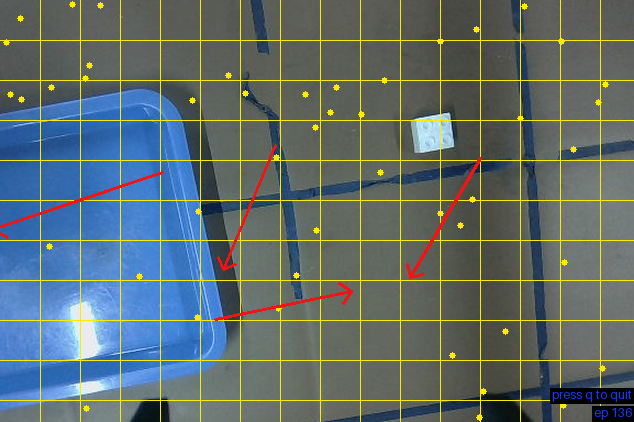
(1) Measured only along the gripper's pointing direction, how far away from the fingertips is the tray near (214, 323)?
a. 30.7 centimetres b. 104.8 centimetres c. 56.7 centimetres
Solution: a. 30.7 centimetres
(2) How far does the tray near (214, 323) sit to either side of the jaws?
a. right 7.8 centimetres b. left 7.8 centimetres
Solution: b. left 7.8 centimetres
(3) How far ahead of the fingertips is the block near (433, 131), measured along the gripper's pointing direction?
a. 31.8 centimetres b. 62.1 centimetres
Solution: a. 31.8 centimetres
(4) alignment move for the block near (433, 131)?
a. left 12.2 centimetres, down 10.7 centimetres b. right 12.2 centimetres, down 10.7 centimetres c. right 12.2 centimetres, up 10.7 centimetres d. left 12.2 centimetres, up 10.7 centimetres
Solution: c. right 12.2 centimetres, up 10.7 centimetres
